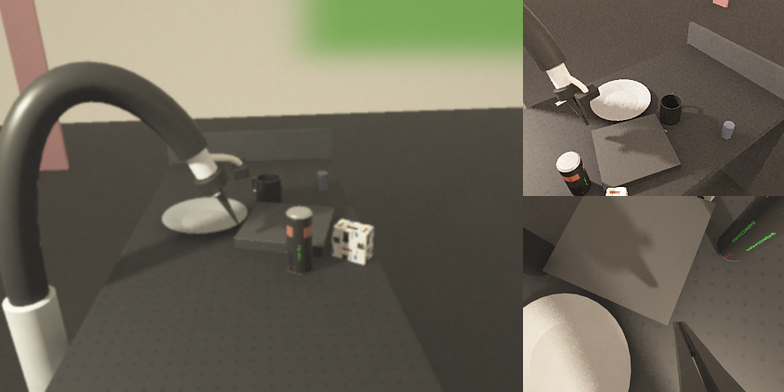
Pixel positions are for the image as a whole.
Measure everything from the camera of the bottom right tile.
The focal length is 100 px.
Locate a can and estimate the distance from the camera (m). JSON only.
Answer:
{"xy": [753, 228], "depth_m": 0.114}

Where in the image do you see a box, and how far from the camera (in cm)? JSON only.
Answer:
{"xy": [632, 249], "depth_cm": 16.0}

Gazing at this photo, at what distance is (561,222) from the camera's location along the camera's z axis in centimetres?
20.5

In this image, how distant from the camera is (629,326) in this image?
0.565 feet

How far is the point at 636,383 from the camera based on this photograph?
16.1cm

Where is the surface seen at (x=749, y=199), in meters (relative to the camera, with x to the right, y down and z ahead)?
(0.176, -0.174, 0.189)

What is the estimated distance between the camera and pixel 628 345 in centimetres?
16.8

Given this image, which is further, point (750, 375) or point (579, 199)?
point (579, 199)

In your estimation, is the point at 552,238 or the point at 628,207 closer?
the point at 628,207

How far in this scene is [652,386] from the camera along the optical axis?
0.159m

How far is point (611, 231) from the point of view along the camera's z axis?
16.6cm

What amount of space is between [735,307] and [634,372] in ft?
0.637

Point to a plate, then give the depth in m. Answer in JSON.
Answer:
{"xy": [573, 347], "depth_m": 0.169}

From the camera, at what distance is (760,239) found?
11.9 centimetres

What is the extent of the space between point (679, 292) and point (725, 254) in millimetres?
102

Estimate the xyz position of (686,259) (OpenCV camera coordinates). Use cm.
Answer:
(5.0, -5.2, 15.3)

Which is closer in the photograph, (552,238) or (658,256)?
(658,256)

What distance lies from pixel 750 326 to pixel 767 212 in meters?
0.150

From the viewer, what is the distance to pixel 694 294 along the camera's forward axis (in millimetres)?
173

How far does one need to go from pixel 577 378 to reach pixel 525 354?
9.8cm
